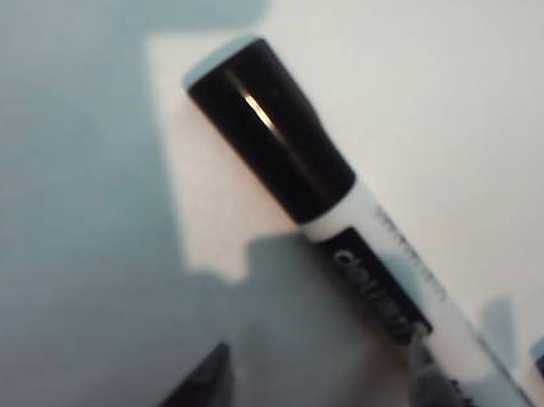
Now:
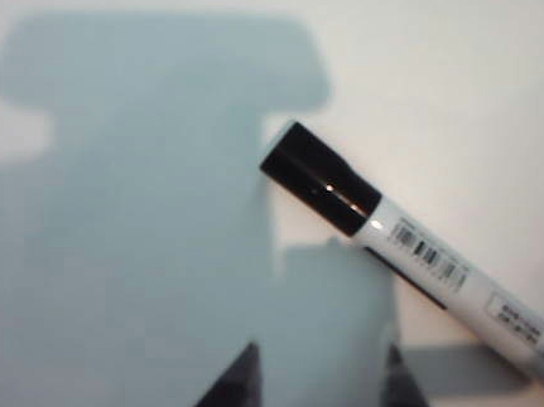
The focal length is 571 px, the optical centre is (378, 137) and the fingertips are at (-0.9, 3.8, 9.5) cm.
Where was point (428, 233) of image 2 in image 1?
[403, 236]
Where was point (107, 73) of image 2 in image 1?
out of view
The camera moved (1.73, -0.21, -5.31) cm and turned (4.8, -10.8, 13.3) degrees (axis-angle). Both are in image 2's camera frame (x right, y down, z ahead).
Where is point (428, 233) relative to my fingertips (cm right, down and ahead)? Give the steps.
In image 1: (403, 236)
Lens distortion: small
Without the rotation = (403, 236) rotated by (-4.8, 10.8, -13.3) degrees = (543, 268)
Parallax in x = 543 - 428 = 115 px
Pixels from centre = 543 - 378 = 165 px
Depth = (focal length * move right - pixels from centre * move ahead) / parallax = (571 * 1.73 - 165 * (-5.31)) / 115 = (987.83 - (-876.15)) / 115 = 1863.98 / 115 = 16.2 cm
Right of the camera = (x - centre x) * depth / focal length = (428 - 378) * 16.2 / 571 = 1.4 cm
Down from the camera = (y - centre y) * depth / focal length = (233 - 137) * 16.2 / 571 = 2.7 cm
Offset = (right, down, depth) - fingertips = (1.4, 2.7, 16.2) - (-0.9, 3.8, 9.5) = (2.3, -1.1, 6.7) cm
Would closing now pinch that exact spot? no
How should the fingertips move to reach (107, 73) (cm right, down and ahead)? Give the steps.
In image 1: out of view, so can't triangulate
Estimated depth: about 15.4 cm
Right of the camera = (x - centre x) * depth / focal length = (107 - 378) * 15.4 / 571 = -7.3 cm
Down from the camera = (y - centre y) * depth / focal length = (73 - 137) * 15.4 / 571 = -1.7 cm
Offset = (right, down, depth) - fingertips = (-7.3, -1.7, 15.4) - (-0.9, 3.8, 9.5) = (-6.4, -5.5, 5.9) cm
Would closing now pinch that exact spot? no
